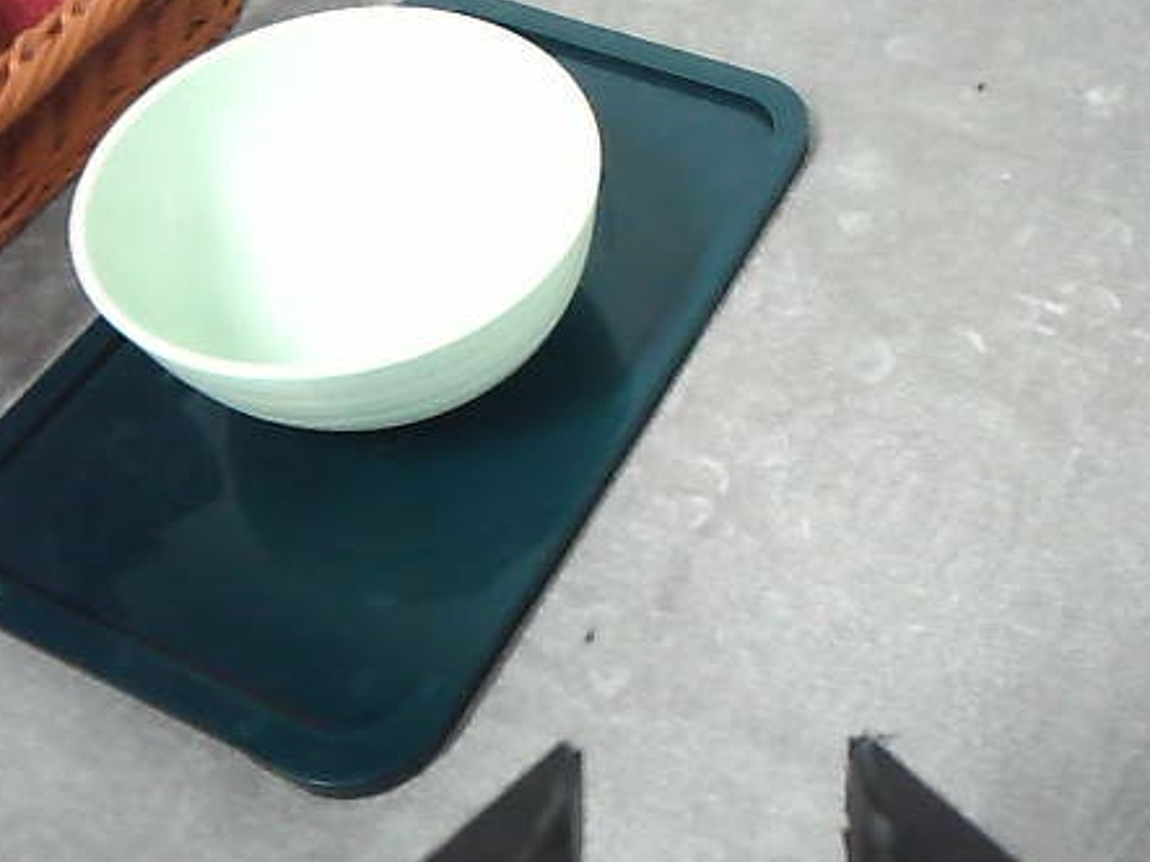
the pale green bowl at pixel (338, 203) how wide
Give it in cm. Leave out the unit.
13.1
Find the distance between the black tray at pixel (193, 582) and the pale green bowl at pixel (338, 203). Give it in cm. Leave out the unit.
12.1
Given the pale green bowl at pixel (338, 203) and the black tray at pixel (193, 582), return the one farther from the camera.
pale green bowl
